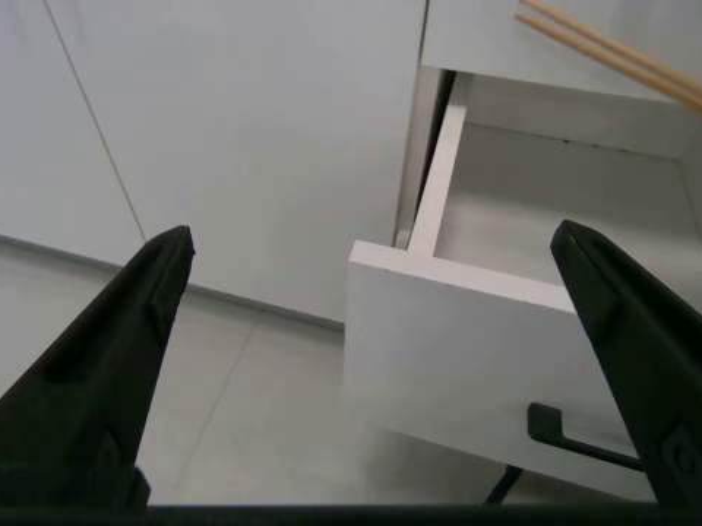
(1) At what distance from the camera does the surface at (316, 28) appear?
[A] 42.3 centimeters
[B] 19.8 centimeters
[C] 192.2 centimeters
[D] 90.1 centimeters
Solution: [A]
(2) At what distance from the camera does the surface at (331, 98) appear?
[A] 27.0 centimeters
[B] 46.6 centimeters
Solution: [B]
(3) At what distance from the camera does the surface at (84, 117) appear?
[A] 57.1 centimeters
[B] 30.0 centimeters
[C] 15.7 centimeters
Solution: [A]
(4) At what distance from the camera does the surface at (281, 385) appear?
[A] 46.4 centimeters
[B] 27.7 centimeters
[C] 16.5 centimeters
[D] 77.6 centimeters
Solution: [D]
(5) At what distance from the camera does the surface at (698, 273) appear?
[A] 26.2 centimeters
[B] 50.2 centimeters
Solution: [B]
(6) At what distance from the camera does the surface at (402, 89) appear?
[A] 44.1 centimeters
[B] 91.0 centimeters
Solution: [A]
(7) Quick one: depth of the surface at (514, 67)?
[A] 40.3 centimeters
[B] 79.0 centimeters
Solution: [A]
